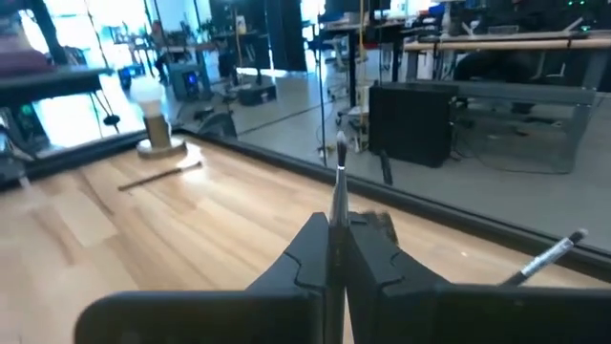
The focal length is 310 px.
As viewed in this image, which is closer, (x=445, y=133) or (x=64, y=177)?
(x=64, y=177)

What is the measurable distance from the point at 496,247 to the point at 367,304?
31.8 cm

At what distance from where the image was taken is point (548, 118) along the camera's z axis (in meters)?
2.272

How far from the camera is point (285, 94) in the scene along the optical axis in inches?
186.86

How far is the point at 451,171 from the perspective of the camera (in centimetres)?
217.6

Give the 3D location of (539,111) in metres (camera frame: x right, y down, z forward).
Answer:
(1.871, -0.494, 2.418)

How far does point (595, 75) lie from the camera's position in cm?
188.1

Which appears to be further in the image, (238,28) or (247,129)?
(238,28)

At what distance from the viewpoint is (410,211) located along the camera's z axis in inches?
15.19

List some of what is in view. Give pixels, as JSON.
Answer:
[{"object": "shaft", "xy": [336, 204]}, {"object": "thin brush", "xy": [339, 177]}]

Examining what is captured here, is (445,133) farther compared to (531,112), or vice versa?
(531,112)

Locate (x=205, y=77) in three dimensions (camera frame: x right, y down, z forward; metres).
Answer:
(-1.351, -1.337, 4.301)

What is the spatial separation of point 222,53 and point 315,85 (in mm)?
1518

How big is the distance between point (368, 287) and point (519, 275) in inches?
6.35

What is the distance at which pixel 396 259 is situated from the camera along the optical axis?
7.1cm

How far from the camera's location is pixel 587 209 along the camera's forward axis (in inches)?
66.04

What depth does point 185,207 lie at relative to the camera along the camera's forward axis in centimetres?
43.9

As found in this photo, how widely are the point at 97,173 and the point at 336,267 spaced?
619 millimetres
